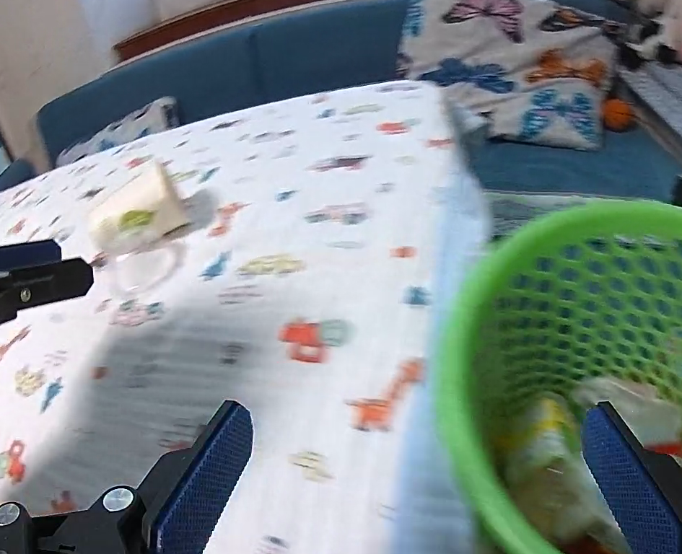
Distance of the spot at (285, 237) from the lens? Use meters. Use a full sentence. In camera coordinates, the spot at (285, 237) has a depth of 0.341 meters.
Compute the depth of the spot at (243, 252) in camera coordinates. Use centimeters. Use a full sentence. From the lens, the spot at (243, 252) is about 34.0 centimeters away.
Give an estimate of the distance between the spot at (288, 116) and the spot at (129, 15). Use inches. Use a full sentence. The segment joining the spot at (288, 116) and the spot at (129, 15) has a length of 66.9 inches.
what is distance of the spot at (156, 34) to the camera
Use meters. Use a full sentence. In camera coordinates, the spot at (156, 34) has a depth of 1.517 meters.
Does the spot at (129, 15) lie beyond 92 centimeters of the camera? Yep
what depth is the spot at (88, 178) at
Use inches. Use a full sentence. Looking through the camera, the spot at (88, 178) is about 23.5 inches away.
